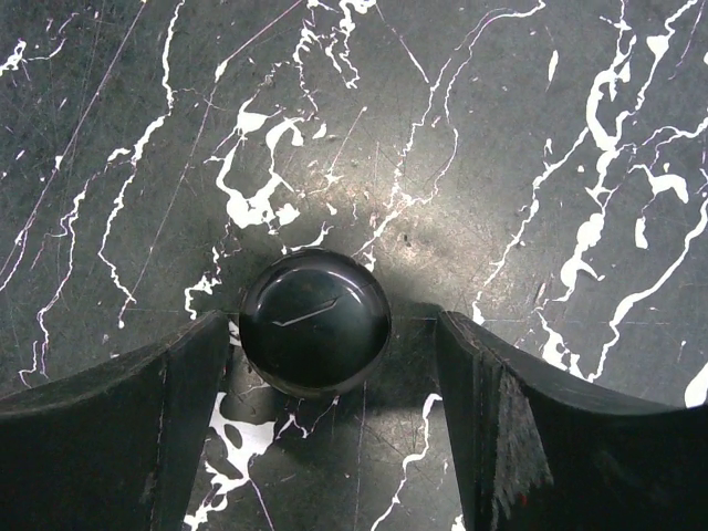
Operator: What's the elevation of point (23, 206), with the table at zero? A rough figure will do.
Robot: 0 inches
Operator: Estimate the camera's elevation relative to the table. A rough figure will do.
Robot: 6 inches
